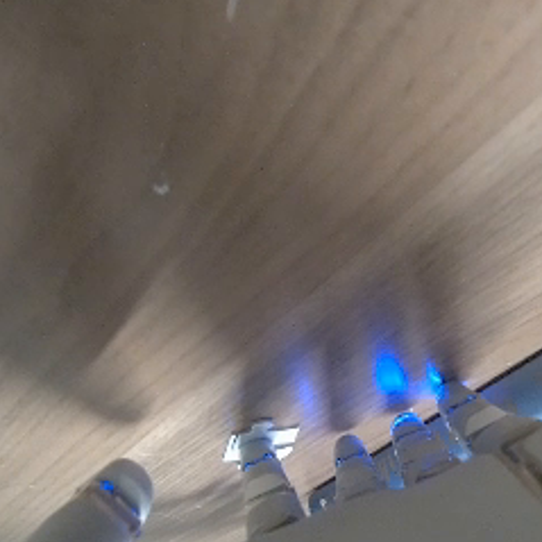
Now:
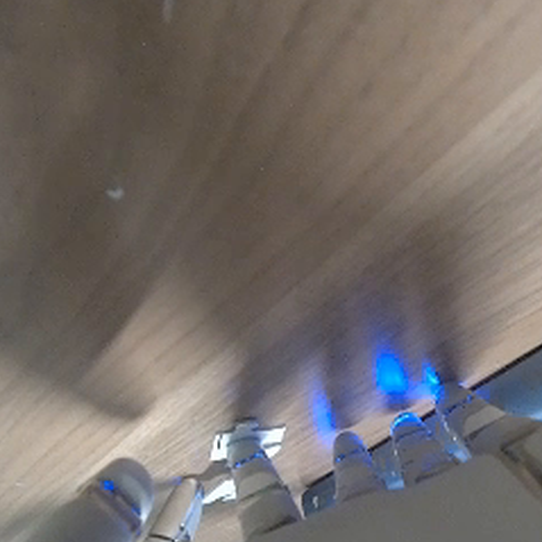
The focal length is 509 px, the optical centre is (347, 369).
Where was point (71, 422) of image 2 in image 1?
[89, 424]
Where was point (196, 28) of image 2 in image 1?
[255, 25]
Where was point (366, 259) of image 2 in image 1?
[393, 255]
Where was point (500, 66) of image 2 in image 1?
[537, 64]
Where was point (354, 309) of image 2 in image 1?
[378, 306]
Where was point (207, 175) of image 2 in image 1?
[251, 171]
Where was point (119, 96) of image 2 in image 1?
[175, 91]
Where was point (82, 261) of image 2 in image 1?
[122, 257]
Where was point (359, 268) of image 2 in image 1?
[386, 265]
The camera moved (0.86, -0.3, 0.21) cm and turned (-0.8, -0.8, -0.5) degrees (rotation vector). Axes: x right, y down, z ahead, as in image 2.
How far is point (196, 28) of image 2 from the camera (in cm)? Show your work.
In image 1: (255, 25)
Lens distortion: small, but non-square pixels can throw off triangulation
Depth by eye ≈ 6.6 cm
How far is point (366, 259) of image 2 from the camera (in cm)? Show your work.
In image 1: (393, 255)
Lens distortion: small, but non-square pixels can throw off triangulation
Depth by eye ≈ 11.9 cm
